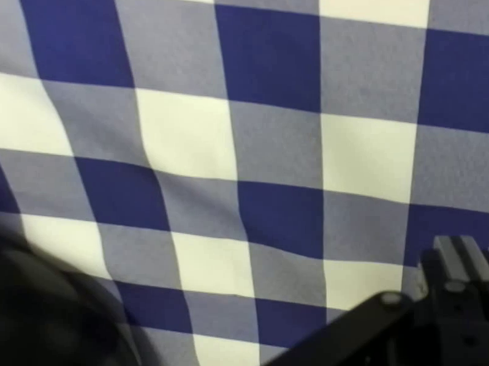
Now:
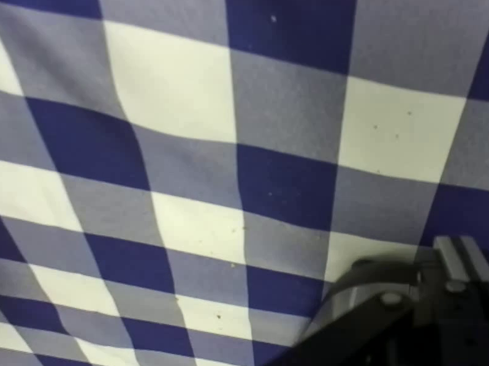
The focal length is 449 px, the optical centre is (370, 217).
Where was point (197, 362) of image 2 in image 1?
out of view
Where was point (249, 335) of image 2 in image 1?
out of view
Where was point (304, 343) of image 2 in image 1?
on the gripper
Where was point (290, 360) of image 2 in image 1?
on the gripper
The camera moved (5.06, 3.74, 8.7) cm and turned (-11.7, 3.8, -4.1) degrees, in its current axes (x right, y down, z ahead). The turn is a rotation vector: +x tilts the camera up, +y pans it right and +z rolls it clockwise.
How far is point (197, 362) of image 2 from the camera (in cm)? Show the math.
Same point in image 1: out of view, so can't triangulate
Depth ≈ 33.4 cm
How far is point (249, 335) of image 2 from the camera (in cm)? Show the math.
Same point in image 1: out of view, so can't triangulate
Depth ≈ 29.8 cm
